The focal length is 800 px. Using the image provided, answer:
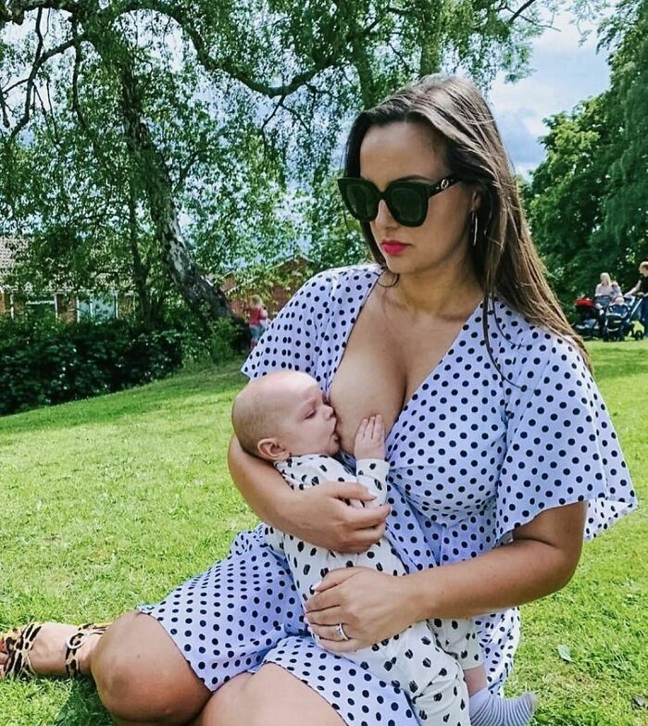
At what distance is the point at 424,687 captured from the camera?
5.16 ft

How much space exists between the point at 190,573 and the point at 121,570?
1.00 feet

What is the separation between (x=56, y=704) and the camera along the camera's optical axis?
229 centimetres

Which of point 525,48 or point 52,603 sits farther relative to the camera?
point 525,48

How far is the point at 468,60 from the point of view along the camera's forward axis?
1206 cm

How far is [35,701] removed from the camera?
2.31 m

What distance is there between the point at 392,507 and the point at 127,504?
129 inches

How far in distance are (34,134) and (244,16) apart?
174 inches

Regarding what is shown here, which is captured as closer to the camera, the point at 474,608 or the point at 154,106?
the point at 474,608

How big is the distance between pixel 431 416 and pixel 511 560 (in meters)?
0.34

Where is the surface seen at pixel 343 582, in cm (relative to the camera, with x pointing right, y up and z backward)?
(4, -43, -158)

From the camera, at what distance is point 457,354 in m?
1.78

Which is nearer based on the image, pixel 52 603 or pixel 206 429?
pixel 52 603

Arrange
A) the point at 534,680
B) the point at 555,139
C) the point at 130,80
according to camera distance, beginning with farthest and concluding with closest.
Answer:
the point at 555,139 → the point at 130,80 → the point at 534,680

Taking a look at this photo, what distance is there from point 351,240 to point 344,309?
14360 millimetres

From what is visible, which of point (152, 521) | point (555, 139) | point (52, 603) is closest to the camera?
point (52, 603)

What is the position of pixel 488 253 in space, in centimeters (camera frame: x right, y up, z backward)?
(36, 24, -178)

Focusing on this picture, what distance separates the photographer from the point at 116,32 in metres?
11.1

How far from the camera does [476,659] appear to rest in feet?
5.82

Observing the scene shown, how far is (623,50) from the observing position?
18.7 metres

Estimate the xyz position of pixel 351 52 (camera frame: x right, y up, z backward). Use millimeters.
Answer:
(403, 4580, -11859)

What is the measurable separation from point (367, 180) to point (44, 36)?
13.1m

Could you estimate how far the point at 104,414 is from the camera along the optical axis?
349 inches
